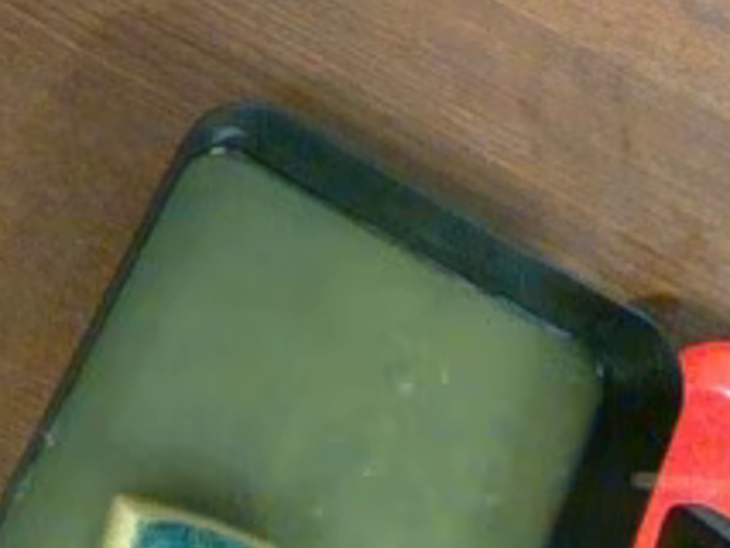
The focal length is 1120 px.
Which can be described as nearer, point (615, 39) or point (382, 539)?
point (382, 539)

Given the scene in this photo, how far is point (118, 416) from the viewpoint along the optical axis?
0.367m

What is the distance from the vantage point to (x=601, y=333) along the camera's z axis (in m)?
0.422

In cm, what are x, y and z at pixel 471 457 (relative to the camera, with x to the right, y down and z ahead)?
(3.4, 6.3, 41.4)

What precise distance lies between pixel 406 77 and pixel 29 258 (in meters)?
0.160

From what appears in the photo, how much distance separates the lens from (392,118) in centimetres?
42.7

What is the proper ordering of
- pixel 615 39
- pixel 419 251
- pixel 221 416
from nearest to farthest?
1. pixel 221 416
2. pixel 419 251
3. pixel 615 39

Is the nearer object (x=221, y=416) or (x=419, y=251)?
(x=221, y=416)

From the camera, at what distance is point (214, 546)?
0.350m

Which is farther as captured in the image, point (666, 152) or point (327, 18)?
point (666, 152)

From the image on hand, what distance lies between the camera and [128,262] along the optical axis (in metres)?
0.370

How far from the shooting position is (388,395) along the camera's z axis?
40.5 centimetres

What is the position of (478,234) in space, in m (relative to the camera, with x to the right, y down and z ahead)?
(0.036, -0.014, 0.400)

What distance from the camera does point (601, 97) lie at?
463mm

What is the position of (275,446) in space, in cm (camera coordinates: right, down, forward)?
(-3.2, 5.9, 38.7)

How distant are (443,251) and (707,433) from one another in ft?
0.399

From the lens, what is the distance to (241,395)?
385mm

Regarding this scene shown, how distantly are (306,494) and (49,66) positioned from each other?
0.173 m

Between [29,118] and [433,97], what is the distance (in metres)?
0.154

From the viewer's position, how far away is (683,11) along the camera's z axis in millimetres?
484

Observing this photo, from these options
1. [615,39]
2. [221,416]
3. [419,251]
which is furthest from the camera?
[615,39]

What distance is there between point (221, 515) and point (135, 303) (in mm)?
76

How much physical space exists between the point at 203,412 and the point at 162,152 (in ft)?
0.303
